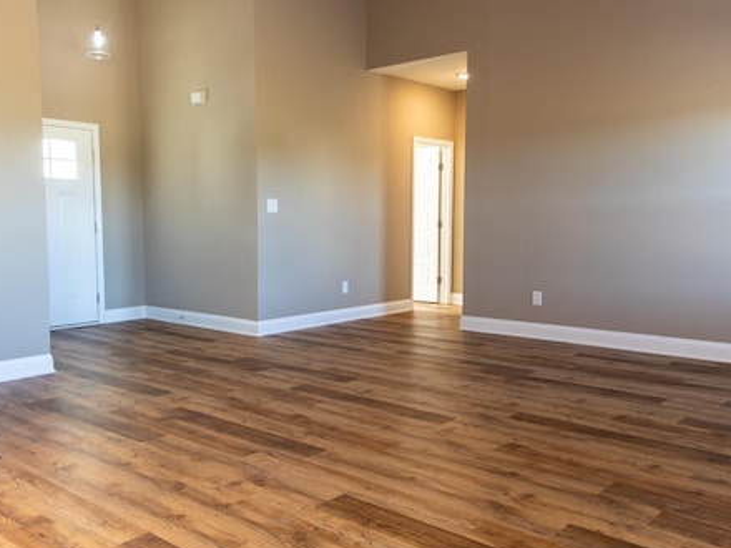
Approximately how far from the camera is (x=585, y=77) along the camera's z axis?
19.3 ft

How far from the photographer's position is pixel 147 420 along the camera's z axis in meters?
3.70

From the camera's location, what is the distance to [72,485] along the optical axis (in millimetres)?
2768

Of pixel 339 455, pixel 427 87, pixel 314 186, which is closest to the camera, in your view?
pixel 339 455

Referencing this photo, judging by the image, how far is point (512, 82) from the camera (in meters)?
6.28

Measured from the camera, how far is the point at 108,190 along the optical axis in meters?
6.99

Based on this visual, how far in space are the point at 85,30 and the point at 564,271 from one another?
521 cm

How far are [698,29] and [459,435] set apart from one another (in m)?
3.87

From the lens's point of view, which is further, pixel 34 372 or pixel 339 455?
pixel 34 372

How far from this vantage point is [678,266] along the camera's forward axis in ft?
18.0

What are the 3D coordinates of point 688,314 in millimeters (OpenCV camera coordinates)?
(2561, 323, 5468)

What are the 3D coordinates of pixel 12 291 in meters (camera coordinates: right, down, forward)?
(-2.44, 0.12, 4.54)

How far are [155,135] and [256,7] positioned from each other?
186cm

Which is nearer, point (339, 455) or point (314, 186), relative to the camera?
point (339, 455)

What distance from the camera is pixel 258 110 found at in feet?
20.3

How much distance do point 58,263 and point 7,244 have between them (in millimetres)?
2205

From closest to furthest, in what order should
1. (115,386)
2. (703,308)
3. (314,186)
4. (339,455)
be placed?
(339,455) < (115,386) < (703,308) < (314,186)

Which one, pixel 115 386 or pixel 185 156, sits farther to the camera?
pixel 185 156

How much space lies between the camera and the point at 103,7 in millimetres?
6781

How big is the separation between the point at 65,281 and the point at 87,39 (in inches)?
96.6

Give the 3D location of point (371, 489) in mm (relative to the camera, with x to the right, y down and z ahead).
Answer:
(22, 894, 2798)

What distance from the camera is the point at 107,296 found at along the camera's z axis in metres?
7.06

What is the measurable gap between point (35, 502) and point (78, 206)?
15.5 feet
